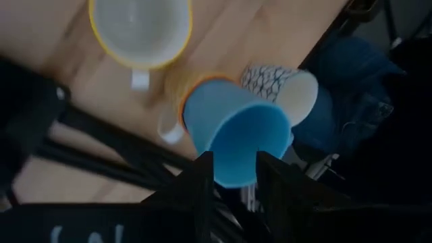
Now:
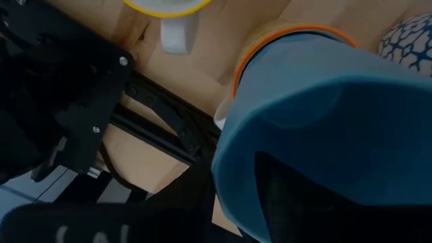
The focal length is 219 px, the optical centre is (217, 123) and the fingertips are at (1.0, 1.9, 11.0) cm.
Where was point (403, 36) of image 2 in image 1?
[251, 76]
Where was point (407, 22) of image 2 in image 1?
[252, 68]
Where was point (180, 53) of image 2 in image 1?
[141, 90]
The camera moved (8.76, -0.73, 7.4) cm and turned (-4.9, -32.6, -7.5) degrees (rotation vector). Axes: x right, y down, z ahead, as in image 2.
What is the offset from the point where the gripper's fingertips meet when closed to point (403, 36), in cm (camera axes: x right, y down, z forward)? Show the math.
In image 1: (251, 76)
Lens distortion: small, but the point shifts too little to triangulate reliably
Depth ≈ 19.3 cm
Right of the camera ≈ 16.6 cm
Down from the camera ≈ -7.8 cm
From the fingertips = (right, down, depth) - fingertips = (16.6, -7.8, 19.3) - (1.0, 1.9, 11.0) = (15.6, -9.7, 8.3) cm
Would closing now pinch that exact spot? no
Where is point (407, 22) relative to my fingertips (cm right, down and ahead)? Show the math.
In image 1: (252, 68)
Lens distortion: small, but the point shifts too little to triangulate reliably
Depth ≈ 20.1 cm
Right of the camera ≈ 17.6 cm
Down from the camera ≈ -9.4 cm
From the fingertips = (right, down, depth) - fingertips = (17.6, -9.4, 20.1) - (1.0, 1.9, 11.0) = (16.6, -11.3, 9.1) cm
Would closing now pinch that exact spot? no
